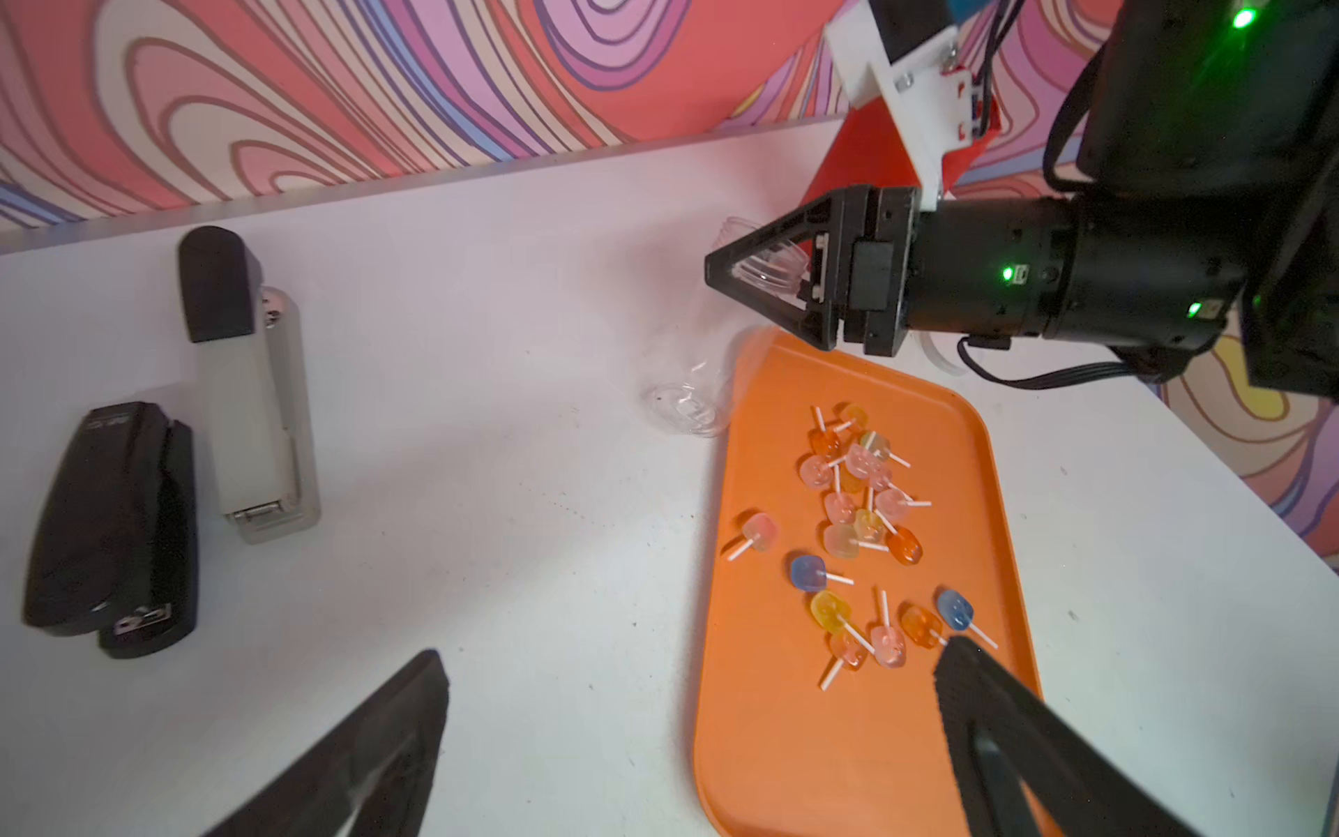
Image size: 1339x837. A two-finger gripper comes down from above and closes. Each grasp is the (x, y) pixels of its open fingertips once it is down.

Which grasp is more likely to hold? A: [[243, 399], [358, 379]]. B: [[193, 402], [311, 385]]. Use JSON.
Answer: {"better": "B", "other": "finger_hits_object"}

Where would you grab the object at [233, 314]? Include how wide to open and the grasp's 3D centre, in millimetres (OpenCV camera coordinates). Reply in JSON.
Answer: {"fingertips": [[188, 391], [310, 369]], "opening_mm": 51, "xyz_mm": [-219, -15, 244]}

